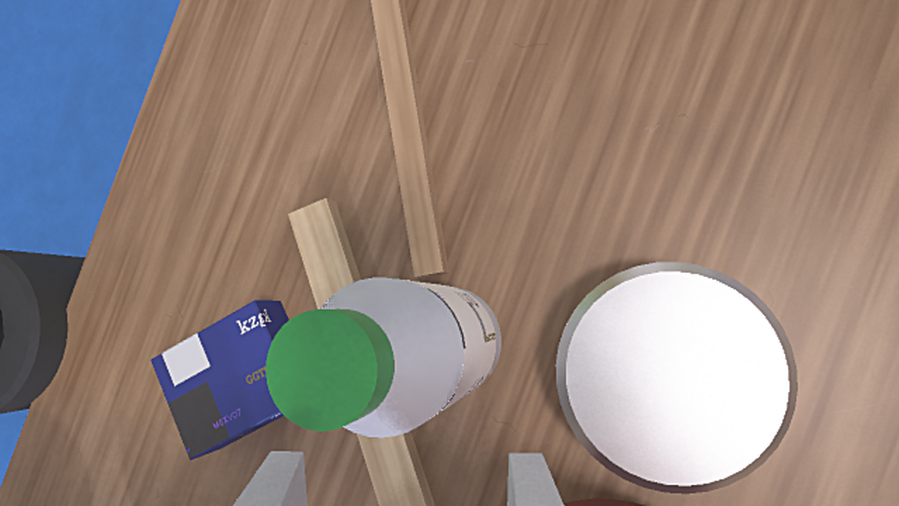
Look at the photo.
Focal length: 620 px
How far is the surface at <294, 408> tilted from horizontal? ~0 degrees
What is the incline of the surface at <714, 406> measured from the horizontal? ~0 degrees
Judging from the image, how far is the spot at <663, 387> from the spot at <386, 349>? ~11.8 cm
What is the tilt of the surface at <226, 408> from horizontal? ~0 degrees
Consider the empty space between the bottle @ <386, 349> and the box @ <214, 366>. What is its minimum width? ~4.2 cm
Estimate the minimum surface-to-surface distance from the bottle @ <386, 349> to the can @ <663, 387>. ~2.6 cm
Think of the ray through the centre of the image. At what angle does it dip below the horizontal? ~76 degrees
